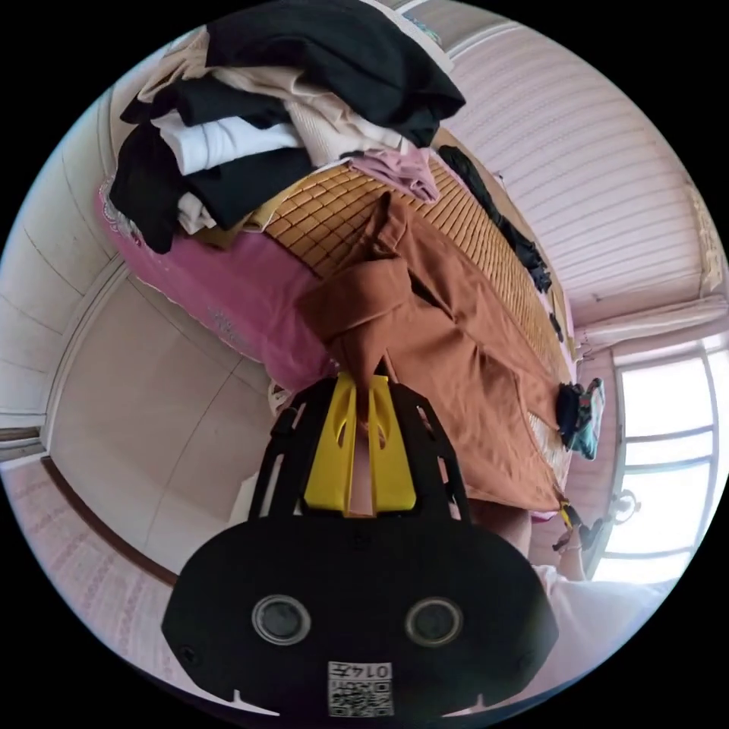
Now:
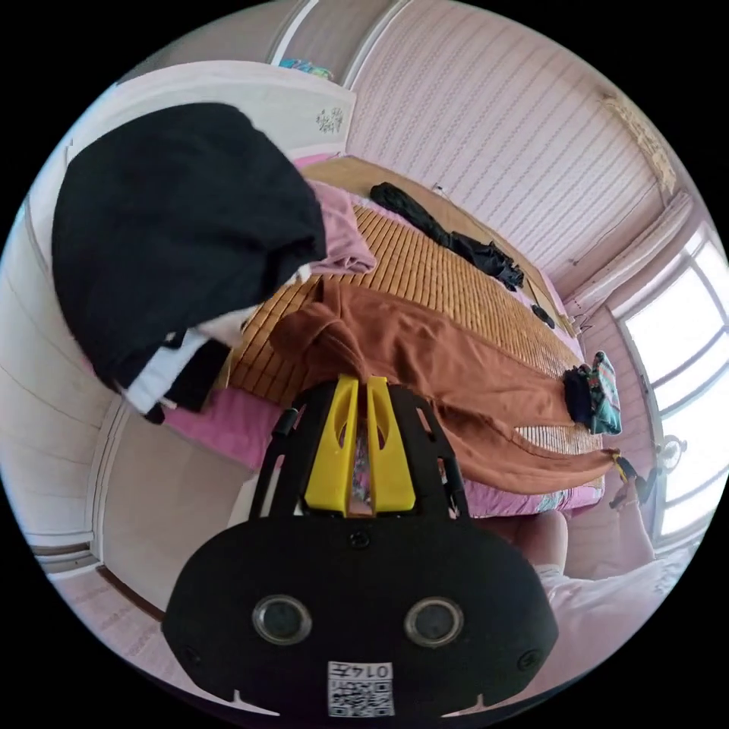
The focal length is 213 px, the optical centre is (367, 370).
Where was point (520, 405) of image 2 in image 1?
[527, 387]
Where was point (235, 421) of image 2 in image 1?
[257, 271]
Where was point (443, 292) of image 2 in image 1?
[486, 256]
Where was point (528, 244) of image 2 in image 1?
[563, 262]
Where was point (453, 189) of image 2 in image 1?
[513, 183]
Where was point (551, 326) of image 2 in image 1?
[560, 339]
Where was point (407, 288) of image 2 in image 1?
[457, 234]
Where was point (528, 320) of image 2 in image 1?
[544, 321]
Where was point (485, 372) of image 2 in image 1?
[505, 340]
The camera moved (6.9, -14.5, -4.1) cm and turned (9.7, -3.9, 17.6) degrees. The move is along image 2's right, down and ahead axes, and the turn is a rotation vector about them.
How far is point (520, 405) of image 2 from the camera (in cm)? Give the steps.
Match in image 1: (527, 387)
Lens distortion: too large to triangulate
Depth ~ 65.0 cm
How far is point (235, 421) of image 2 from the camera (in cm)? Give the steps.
Match in image 1: (257, 271)
Lens distortion: too large to triangulate
Depth ~ 35.4 cm
